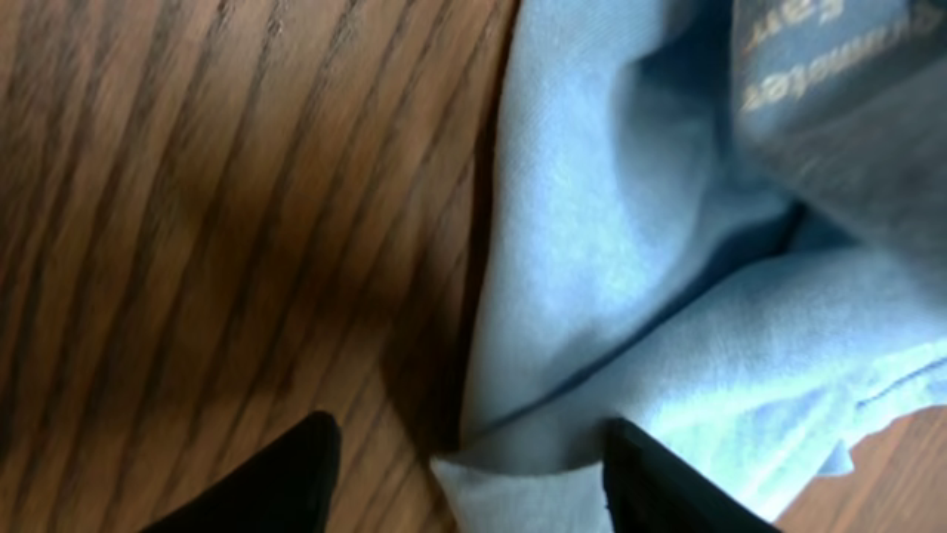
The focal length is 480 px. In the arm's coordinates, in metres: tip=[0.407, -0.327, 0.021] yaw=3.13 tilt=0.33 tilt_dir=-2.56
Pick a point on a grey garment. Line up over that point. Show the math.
Grey garment: pixel (715, 301)
Where the gripper would land: (445, 380)
Error right in the image: about 0.060 m
Error up in the image: about 0.022 m
Image right, in the arm's axes = (cos(yaw), sin(yaw)) = (cos(3.13), sin(3.13)) = (-1.000, 0.012)
Image up, in the arm's axes = (-sin(yaw), cos(yaw)) = (-0.012, -1.000)
Move = error right * image right + error up * image up = 0.060 * (-1.000, 0.012) + 0.022 * (-0.012, -1.000) = (-0.060, -0.021) m
Target = tip + move = (0.407, -0.327) + (-0.060, -0.021) = (0.347, -0.348) m
Length of the move = sqrt((-0.060)^2 + (-0.021)^2) = 0.064 m
Already lined up (within 0.02 m)? 0.064 >= 0.02, so no
